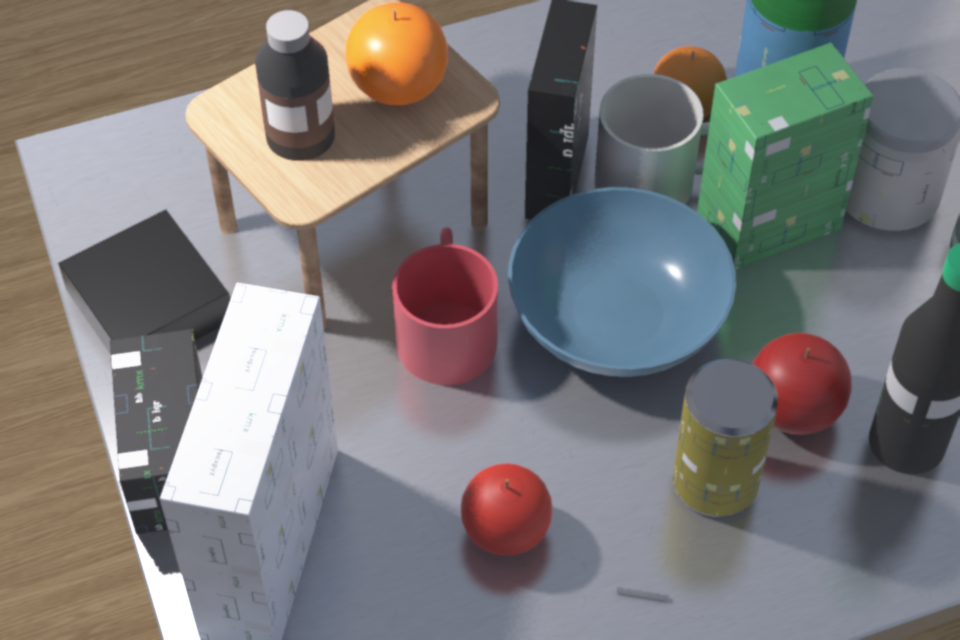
A straight line from the box at (559,104) to the bottle at (294,89) would be 0.22 m long.
The camera sees the box at (559,104) at a depth of 1.46 m.
The camera sees the bottle at (294,89) at a depth of 1.36 m.
The estimated distance from the spot at (670,108) to the spot at (589,224) is 0.13 m.
From where the picture was taken, the spot at (292,421) is about 1.27 m away.
Along the camera's viewing axis, the spot at (334,422) is 1.42 m out.
The spot at (64,241) lies at a distance from the spot at (334,422) of about 0.32 m.
